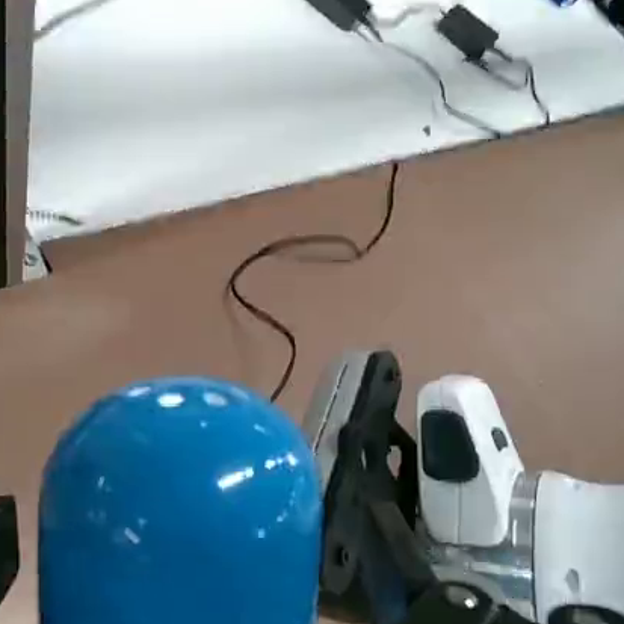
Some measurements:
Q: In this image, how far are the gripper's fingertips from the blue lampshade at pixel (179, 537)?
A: 1.8 inches
